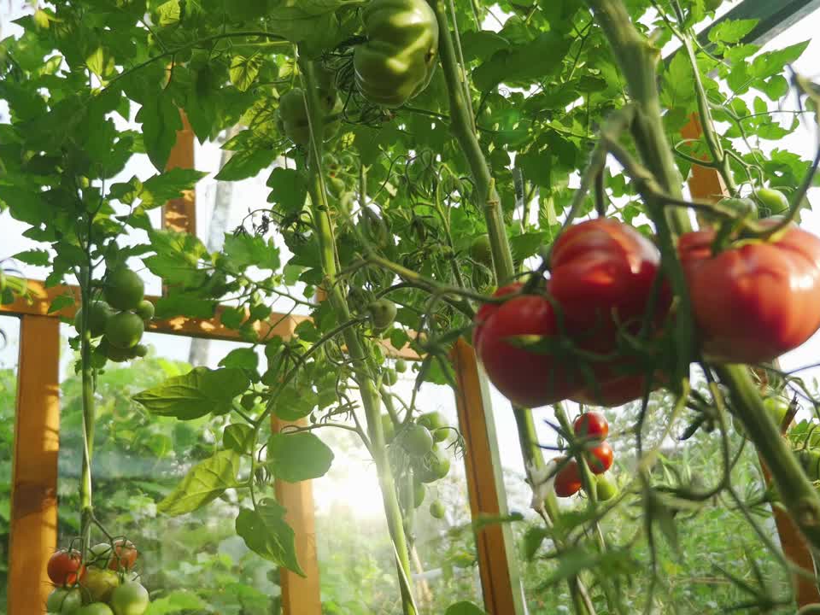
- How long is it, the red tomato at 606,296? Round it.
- It's about 0.1 m long.
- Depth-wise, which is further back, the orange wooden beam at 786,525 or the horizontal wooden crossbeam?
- Farther: the horizontal wooden crossbeam
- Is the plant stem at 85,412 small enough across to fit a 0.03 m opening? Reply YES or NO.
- YES.
